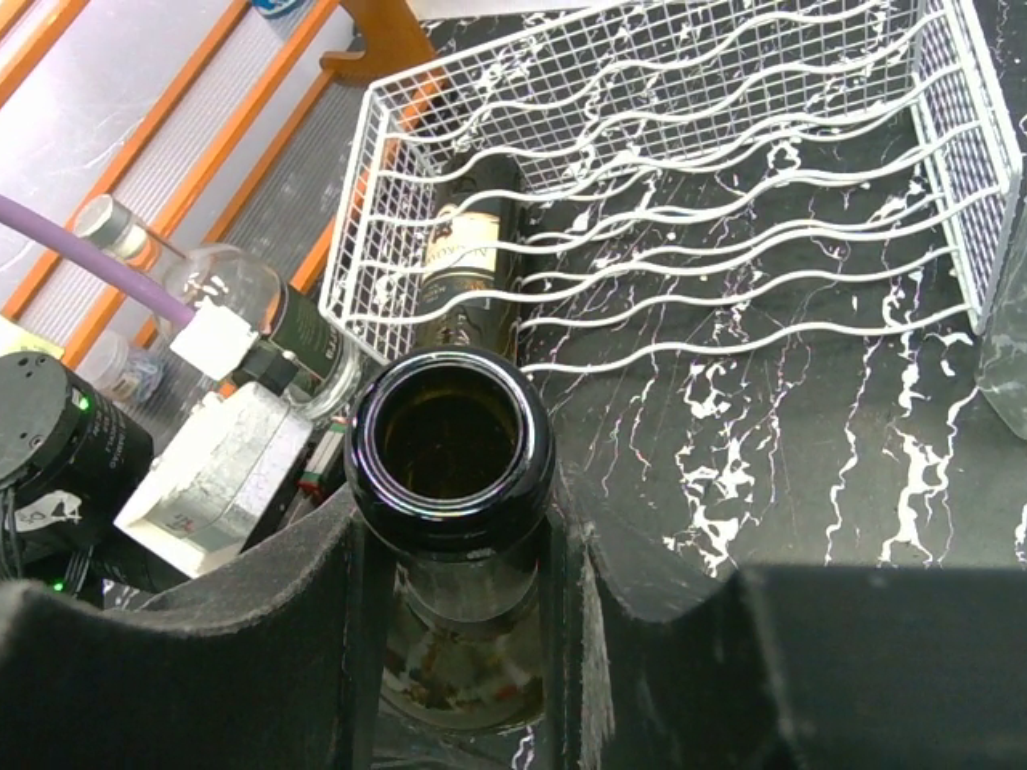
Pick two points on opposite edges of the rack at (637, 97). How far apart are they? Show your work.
Real size ≈ 38.3 cm
Edge pixels: (345, 192), (1017, 178)
Size in pixels = √((1017 - 345)² + (192 - 178)²) = 672 px
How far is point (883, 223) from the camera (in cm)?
45.9
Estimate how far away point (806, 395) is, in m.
0.435
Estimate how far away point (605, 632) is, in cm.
6.8
